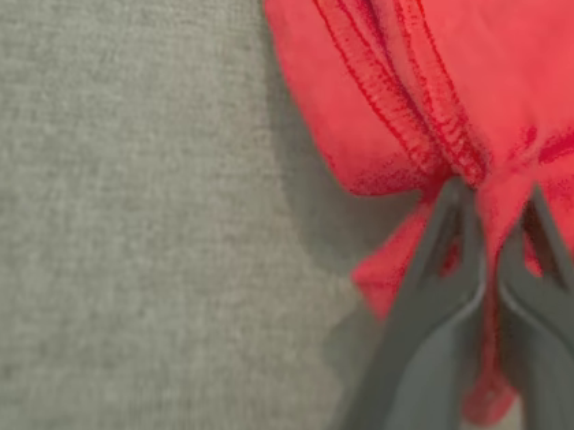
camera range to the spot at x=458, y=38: 11.9 centimeters.
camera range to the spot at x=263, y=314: 11.5 centimeters.
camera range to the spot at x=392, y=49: 12.1 centimeters.
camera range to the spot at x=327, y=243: 12.5 centimeters.
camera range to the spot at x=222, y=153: 13.5 centimeters.
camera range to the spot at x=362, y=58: 13.0 centimeters.
